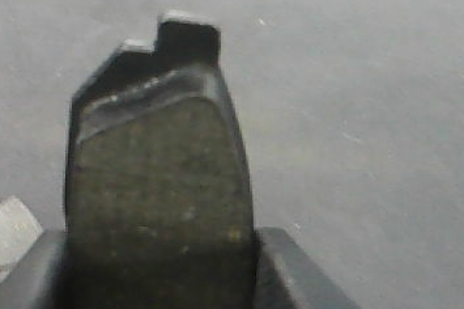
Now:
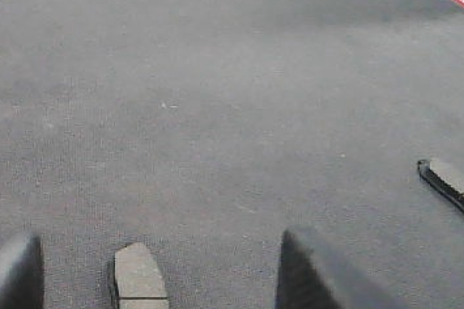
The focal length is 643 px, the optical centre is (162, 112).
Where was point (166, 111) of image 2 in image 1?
[265, 29]
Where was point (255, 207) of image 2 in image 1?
[362, 136]
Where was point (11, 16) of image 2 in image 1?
out of view
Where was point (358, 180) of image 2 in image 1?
out of view
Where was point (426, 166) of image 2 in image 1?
out of view
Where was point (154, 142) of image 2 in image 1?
[252, 62]
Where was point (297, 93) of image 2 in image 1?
[414, 7]
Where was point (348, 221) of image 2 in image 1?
out of view
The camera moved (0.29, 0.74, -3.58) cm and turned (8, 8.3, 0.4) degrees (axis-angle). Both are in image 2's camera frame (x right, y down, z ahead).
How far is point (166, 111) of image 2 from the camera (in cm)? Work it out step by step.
Same point in image 1: (265, 29)
Lens distortion: small
Without the rotation = (265, 29) rotated by (-8, -8.3, -0.4) degrees = (170, 119)
Parallax in y = 119 - 111 = 8 px, too small to triangulate
Estimated depth ~ 62.6 cm
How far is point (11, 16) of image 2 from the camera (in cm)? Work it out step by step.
Same point in image 1: out of view, so can't triangulate
Estimated depth ~ 72.5 cm
